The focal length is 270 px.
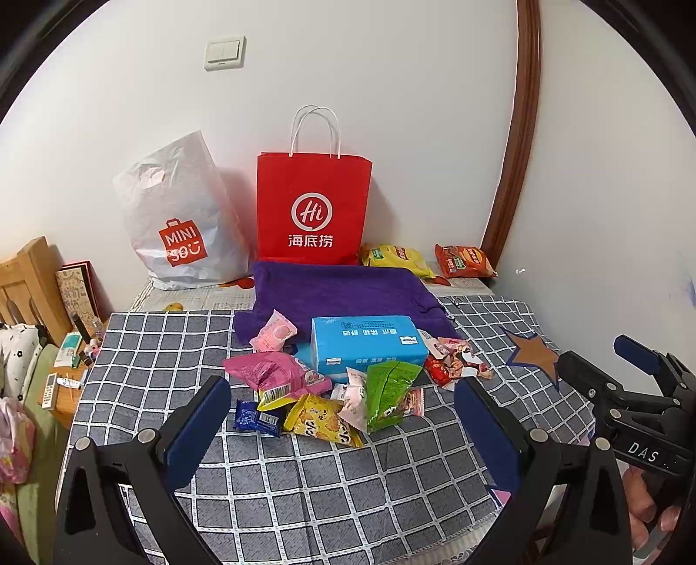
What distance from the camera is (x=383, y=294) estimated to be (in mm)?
567

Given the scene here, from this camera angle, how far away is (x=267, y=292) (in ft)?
1.572

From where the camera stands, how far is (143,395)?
0.281 meters

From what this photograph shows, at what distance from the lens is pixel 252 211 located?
589mm

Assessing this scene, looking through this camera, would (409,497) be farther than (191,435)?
Yes

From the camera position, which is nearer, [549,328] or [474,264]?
[549,328]

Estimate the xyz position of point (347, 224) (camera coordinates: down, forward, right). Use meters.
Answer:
(-0.166, 0.556, 0.008)

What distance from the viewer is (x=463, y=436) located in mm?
294

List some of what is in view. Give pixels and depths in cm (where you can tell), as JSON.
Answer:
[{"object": "checked cloth", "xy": [305, 491], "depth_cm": 22.6}, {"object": "blue box", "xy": [369, 343], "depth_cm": 35.5}, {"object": "purple towel", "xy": [344, 289], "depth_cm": 56.3}, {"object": "cluttered side shelf", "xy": [65, 370]}]

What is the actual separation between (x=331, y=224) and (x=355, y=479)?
472 millimetres

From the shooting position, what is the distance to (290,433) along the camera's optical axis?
0.934ft

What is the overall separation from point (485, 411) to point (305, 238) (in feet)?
1.737

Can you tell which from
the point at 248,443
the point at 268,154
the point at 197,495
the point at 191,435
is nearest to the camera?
the point at 191,435

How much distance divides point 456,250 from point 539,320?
1.074 feet

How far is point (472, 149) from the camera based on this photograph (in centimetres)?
59.4

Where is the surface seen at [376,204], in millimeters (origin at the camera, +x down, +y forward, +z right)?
(-252, 653, 85)

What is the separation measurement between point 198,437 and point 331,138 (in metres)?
0.617

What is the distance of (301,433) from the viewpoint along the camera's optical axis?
28.0 cm
